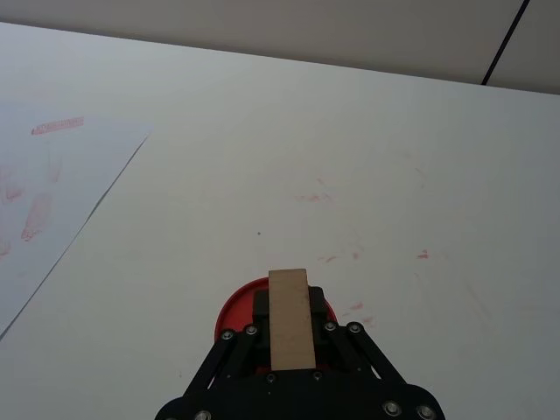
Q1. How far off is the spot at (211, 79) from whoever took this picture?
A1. 340 millimetres

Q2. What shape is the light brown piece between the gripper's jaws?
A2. It looks like a long, narrow rectangle.

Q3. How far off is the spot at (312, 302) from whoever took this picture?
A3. 153 millimetres

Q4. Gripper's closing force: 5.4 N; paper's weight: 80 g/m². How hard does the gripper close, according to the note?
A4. The gripper's closing force is 5.4 N.

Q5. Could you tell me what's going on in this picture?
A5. A black gripper is holding a flat, light brown wooden-looking block above a round red object, with a sheet of paper carrying reddish smudges off to the left.

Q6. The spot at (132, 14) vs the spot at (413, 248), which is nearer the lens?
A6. The spot at (413, 248)

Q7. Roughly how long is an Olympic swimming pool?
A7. 50 metres

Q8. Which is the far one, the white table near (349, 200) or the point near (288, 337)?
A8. The white table

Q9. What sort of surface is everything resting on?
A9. It is a white tabletop with some faint reddish marks on it.

